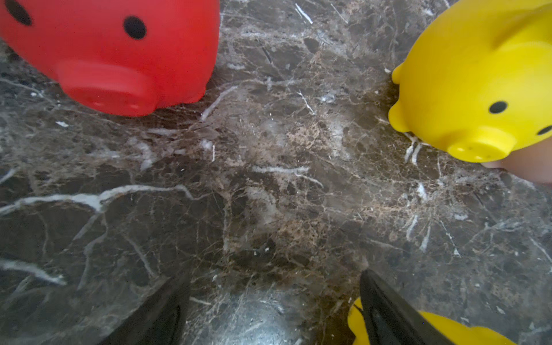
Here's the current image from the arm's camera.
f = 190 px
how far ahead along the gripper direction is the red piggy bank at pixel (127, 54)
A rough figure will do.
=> 3 cm.
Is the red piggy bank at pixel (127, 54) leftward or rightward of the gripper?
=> Left.
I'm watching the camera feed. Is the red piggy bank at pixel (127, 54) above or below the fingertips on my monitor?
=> Above.
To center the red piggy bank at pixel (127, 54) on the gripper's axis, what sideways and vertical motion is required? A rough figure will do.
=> Left: 6 cm, up: 9 cm.
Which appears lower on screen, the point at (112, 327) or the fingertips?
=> The point at (112, 327).
